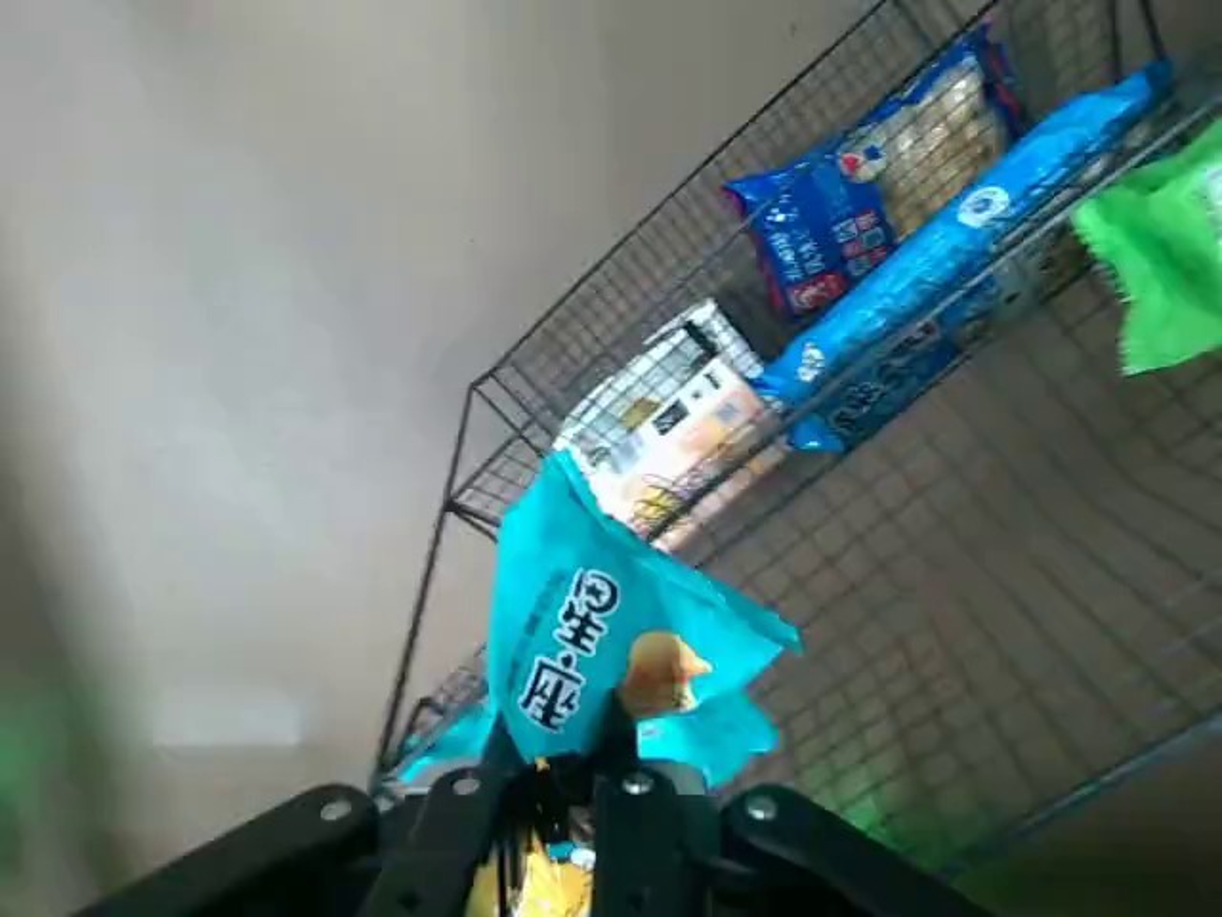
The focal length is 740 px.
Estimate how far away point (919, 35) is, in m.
0.498
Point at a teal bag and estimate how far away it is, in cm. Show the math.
Pixel: (587, 602)
Edge pixels: (520, 750), (669, 556)
Apparent size = √((669 − 520)² + (750 − 556)²) = 245 px
Actual size ≈ 4.1 cm
Distance from the camera = focal length × actual size / apparent size = 740 × 4.1 / 245 = 12.4 cm
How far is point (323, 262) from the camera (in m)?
0.592
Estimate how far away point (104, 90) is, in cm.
57.0
